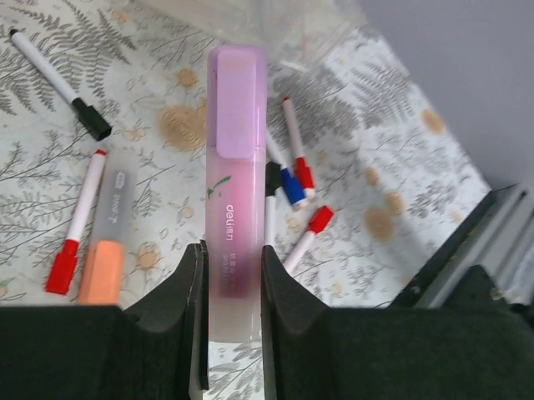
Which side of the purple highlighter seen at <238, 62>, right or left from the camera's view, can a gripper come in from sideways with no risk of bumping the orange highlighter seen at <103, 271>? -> right
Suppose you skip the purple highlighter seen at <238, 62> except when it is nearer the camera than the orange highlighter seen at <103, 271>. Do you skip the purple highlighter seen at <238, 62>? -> no
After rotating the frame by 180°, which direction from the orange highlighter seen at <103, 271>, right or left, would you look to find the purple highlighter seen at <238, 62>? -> left
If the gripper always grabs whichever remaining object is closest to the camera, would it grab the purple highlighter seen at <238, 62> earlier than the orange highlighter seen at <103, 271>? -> yes
